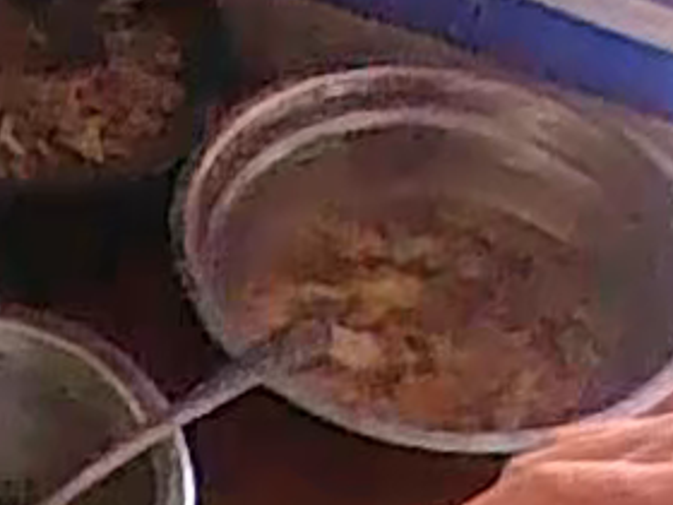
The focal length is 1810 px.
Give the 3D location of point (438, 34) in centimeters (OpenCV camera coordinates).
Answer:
(4.4, -9.4, 78.5)

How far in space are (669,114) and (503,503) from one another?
40.6 centimetres

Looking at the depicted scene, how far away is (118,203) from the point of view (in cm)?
73.4

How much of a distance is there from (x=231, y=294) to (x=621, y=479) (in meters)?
0.364

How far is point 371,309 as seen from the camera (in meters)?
0.773

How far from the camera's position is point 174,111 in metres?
0.747

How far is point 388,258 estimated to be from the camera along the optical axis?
77.8 cm

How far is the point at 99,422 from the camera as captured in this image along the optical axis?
691mm

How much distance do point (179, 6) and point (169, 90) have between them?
0.044 metres

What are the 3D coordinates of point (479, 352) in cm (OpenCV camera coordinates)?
(5.9, 4.1, 74.8)

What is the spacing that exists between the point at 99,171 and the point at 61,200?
19 mm

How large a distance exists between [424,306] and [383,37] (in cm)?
11.8

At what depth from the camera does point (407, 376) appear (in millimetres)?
732

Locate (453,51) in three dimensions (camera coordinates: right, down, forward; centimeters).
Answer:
(5.1, -8.7, 78.6)

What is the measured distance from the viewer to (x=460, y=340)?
29.61 inches

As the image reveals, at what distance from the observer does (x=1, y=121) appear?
71.7 cm

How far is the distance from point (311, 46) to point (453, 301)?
126 mm

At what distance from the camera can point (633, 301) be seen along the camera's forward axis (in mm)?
772
